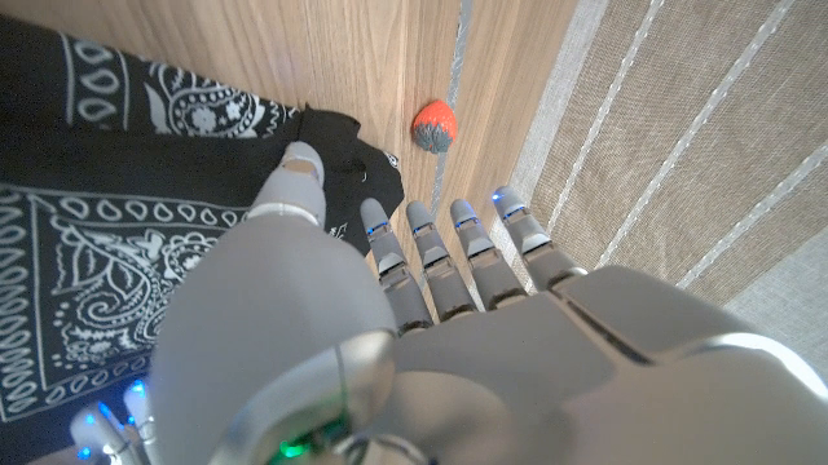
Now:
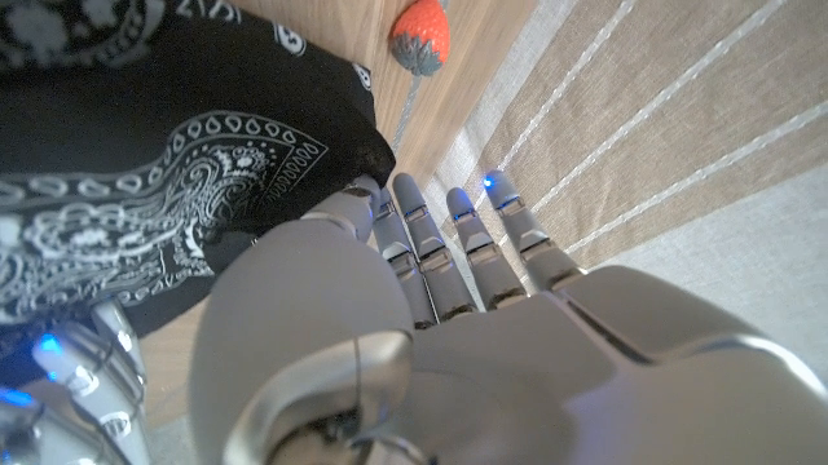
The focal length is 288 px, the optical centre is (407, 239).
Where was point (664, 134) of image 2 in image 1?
[700, 178]
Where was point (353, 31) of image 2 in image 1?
[382, 128]
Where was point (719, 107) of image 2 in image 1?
[747, 141]
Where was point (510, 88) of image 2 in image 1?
[533, 172]
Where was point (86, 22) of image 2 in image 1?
[225, 116]
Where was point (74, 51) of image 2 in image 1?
[217, 130]
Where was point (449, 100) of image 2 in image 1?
[476, 186]
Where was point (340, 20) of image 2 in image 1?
[372, 119]
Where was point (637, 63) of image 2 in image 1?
[643, 125]
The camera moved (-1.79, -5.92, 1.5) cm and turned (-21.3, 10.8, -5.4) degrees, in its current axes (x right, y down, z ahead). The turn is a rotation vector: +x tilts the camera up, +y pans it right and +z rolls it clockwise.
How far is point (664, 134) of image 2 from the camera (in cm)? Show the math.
In image 1: (700, 178)
Lens distortion: small, but non-square pixels can throw off triangulation
Depth: about 38.9 cm
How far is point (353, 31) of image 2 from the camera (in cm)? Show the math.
In image 1: (382, 128)
Lens distortion: small, but non-square pixels can throw off triangulation
Depth: about 18.1 cm
